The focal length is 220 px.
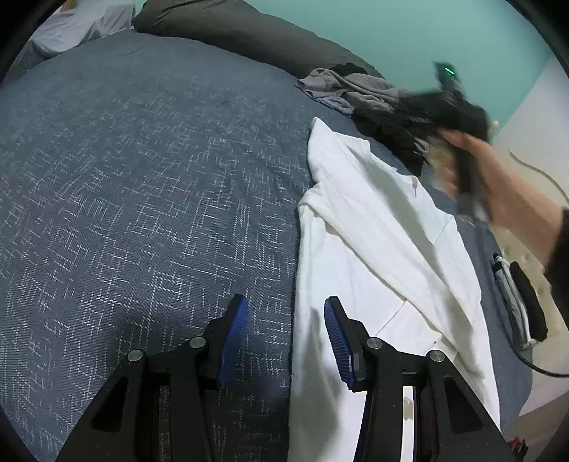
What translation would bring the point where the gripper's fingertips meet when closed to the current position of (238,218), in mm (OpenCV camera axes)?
(-33, -52, 25)

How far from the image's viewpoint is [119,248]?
0.325 ft

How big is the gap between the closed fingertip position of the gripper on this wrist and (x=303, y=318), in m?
0.018

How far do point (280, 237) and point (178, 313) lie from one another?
91mm

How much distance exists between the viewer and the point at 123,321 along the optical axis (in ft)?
0.273

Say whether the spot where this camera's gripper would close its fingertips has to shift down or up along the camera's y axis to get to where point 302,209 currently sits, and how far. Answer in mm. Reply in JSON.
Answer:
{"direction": "up", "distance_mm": 62}

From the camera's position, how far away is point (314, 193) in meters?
0.191

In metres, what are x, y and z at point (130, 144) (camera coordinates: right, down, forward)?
(-0.135, -0.086, 0.143)

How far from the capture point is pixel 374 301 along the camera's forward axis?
0.564 ft

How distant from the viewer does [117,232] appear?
0.103 meters

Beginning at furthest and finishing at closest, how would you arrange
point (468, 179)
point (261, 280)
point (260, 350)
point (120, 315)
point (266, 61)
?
point (266, 61), point (468, 179), point (261, 280), point (260, 350), point (120, 315)

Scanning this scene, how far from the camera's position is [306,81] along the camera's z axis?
1.510 ft

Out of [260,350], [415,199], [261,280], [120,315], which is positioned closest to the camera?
[120,315]

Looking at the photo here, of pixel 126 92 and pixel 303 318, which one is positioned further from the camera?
pixel 126 92

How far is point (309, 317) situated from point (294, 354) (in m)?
0.026

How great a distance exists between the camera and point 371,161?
1.182ft

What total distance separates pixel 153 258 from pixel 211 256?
3.6 cm

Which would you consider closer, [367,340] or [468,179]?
[367,340]

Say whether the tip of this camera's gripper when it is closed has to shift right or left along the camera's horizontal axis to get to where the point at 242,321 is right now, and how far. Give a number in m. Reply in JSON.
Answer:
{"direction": "left", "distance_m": 0.020}

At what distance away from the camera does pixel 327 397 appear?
0.361 ft

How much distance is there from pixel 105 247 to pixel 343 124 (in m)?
0.509

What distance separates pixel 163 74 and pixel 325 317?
16.62 inches

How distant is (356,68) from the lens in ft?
1.597

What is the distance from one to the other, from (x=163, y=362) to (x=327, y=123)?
44.5 centimetres

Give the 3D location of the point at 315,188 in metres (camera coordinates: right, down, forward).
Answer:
(0.028, -0.049, 0.197)

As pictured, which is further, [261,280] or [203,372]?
[261,280]

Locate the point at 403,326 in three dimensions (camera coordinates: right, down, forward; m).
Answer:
(0.111, 0.079, 0.173)
